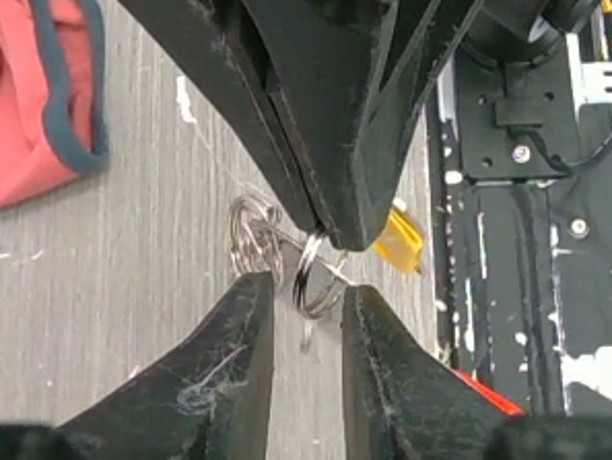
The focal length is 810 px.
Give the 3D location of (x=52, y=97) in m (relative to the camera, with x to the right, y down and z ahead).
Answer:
(-0.153, -0.080, 0.485)

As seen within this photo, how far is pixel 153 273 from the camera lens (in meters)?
0.48

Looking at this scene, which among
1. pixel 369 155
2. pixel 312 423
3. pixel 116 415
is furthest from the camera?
pixel 312 423

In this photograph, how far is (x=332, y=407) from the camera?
458 mm

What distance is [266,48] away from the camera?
94 millimetres

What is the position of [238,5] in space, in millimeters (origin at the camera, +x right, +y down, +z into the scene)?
(-8, -26, 93)

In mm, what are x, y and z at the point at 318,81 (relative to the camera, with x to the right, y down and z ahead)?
(2, -18, 97)

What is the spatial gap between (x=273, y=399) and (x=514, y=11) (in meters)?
0.25

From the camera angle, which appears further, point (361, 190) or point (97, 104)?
point (97, 104)

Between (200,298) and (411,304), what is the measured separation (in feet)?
0.40

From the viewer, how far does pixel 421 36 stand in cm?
12.9

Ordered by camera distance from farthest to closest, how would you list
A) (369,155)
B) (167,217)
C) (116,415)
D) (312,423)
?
(167,217) → (312,423) → (369,155) → (116,415)

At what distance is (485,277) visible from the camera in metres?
0.47

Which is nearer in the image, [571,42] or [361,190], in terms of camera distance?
[361,190]

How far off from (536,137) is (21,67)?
1.037 feet

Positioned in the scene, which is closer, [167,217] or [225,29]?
[225,29]

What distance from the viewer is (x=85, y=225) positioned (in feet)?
1.62

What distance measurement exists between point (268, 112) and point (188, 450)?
0.06 metres

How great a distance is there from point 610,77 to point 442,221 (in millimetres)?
138

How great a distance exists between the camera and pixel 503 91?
1.589ft

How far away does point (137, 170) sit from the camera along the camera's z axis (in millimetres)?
501

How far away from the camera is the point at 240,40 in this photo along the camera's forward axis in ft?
0.32

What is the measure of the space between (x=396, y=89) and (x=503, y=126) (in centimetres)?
36.8
